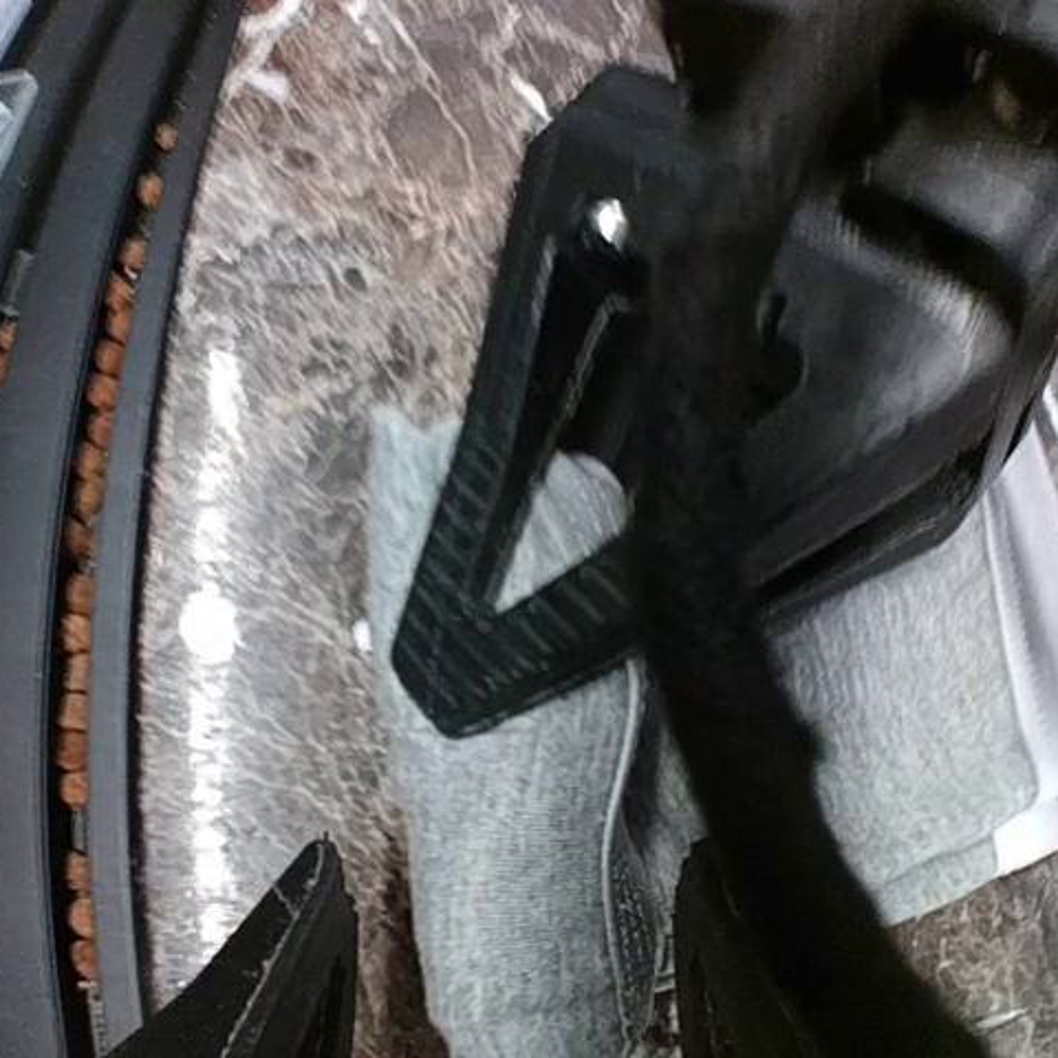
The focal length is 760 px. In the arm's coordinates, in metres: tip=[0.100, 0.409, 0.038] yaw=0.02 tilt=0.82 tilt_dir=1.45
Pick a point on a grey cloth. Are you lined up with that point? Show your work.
Grey cloth: at (959, 688)
Spot straight below the gripper: (513, 911)
Offset right in the picture: about 0.083 m
Offset up in the picture: about 0.029 m
Picture right, in the arm's axes = (cos(yaw), sin(yaw)) = (cos(0.02), sin(0.02)) = (1.000, 0.020)
Picture up, in the arm's axes = (-sin(yaw), cos(yaw)) = (-0.020, 1.000)
Move = offset right * picture right + offset up * picture up = 0.083 * (1.000, 0.020) + 0.029 * (-0.020, 1.000) = (0.082, 0.031) m
Target = tip + move = (0.100, 0.409) + (0.082, 0.031) = (0.182, 0.440) m
Length of the move = sqrt(0.082^2 + 0.031^2) = 0.088 m
Lined up (within 0.02 m)? 0.088 >= 0.02, so no
